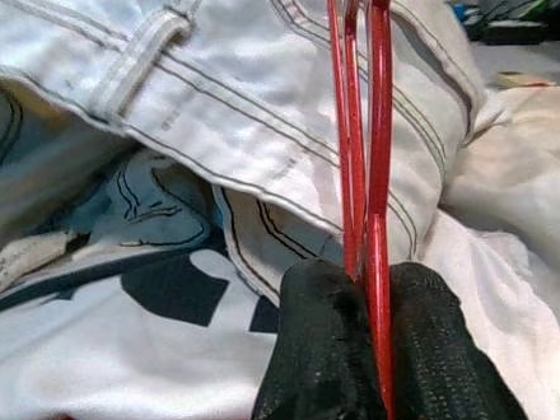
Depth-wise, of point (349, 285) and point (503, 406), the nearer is point (503, 406).
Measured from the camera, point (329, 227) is 16.0 centimeters away.
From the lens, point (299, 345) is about 6.5 centimeters away.
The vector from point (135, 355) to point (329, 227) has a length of 7.1 centimeters.
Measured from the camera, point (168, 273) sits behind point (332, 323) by 12.4 centimeters.
